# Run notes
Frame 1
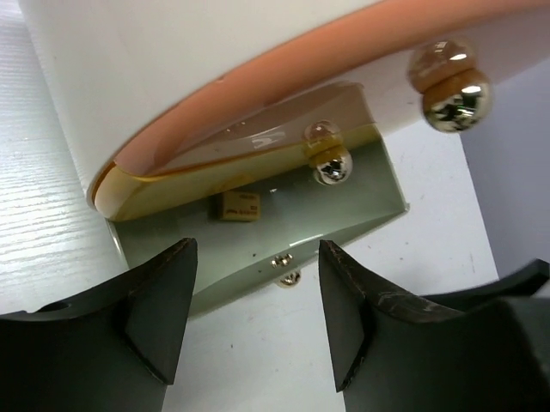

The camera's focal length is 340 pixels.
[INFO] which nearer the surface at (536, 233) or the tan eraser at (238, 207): The tan eraser at (238, 207).
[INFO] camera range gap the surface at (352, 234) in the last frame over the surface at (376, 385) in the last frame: 20 cm.
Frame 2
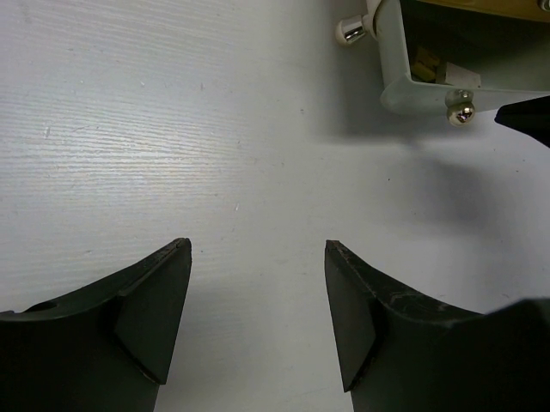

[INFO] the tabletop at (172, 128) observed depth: 25 cm.
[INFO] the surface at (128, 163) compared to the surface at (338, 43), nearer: The surface at (128, 163).
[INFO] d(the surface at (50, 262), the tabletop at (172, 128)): 12 cm.
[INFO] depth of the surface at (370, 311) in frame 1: 7 cm.
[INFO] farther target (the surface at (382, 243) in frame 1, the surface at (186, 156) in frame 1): The surface at (382, 243) in frame 1.
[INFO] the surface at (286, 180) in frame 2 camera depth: 29 cm.
